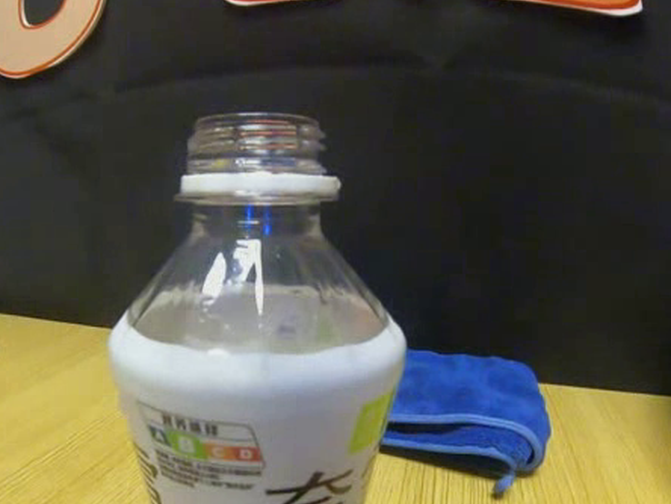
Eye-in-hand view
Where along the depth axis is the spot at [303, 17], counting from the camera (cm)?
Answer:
37 cm
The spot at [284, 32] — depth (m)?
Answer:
0.38 m
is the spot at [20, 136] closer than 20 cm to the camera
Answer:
no
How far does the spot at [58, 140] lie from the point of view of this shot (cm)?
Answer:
47 cm
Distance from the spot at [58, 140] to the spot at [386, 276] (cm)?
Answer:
39 cm
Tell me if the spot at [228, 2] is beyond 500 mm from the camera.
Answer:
no
